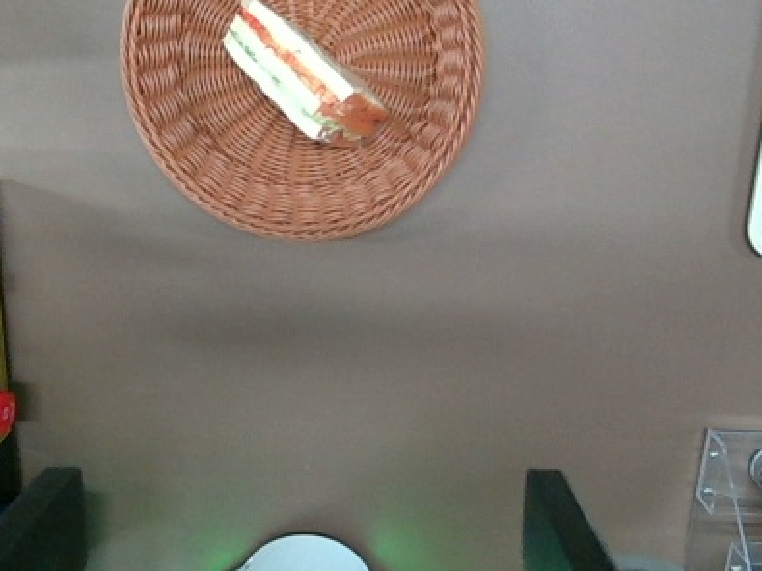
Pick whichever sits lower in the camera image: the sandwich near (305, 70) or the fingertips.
the fingertips
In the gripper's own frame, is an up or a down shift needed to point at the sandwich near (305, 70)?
up
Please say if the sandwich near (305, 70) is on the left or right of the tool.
left
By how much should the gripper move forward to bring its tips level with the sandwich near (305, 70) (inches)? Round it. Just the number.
16
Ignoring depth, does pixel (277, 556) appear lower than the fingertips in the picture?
yes
